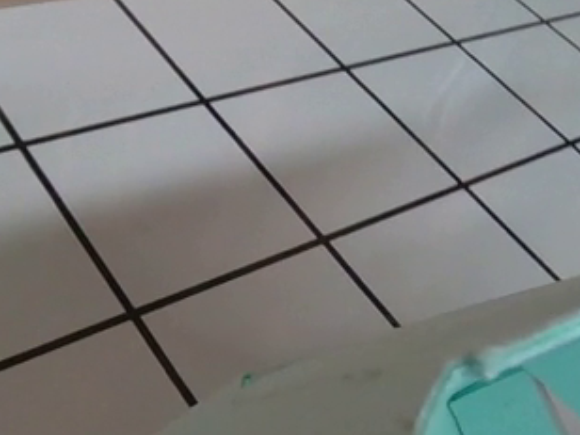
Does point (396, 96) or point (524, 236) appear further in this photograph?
point (396, 96)

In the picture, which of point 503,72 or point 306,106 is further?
point 503,72

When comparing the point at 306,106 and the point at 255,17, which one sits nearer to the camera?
the point at 306,106

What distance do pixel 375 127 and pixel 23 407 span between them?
247mm

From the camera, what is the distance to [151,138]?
352mm

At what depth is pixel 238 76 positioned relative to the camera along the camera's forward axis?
40.7 centimetres

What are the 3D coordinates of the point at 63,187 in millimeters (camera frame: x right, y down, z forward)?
(-97, -13, 314)

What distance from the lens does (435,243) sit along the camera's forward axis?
0.363m

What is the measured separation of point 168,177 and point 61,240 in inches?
2.47

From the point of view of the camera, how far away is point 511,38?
1.746 ft

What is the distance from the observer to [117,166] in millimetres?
333

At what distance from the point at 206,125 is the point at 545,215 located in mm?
183

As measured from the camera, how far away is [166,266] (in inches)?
11.91

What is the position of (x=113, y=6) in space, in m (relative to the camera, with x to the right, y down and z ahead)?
(-0.098, -0.116, 0.416)

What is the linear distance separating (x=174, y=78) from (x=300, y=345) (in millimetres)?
167

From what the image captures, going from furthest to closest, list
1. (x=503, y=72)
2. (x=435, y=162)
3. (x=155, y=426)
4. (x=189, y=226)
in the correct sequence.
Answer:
(x=503, y=72)
(x=435, y=162)
(x=189, y=226)
(x=155, y=426)

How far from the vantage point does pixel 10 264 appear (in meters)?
0.279

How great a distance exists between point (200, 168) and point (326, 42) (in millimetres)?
149

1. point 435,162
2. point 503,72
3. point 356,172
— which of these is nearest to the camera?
point 356,172

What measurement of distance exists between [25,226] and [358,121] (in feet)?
0.635

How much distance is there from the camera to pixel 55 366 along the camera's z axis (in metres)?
0.255

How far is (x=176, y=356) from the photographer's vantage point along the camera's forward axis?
27.4 cm

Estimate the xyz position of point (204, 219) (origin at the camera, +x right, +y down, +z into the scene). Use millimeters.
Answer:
(-38, 1, 327)
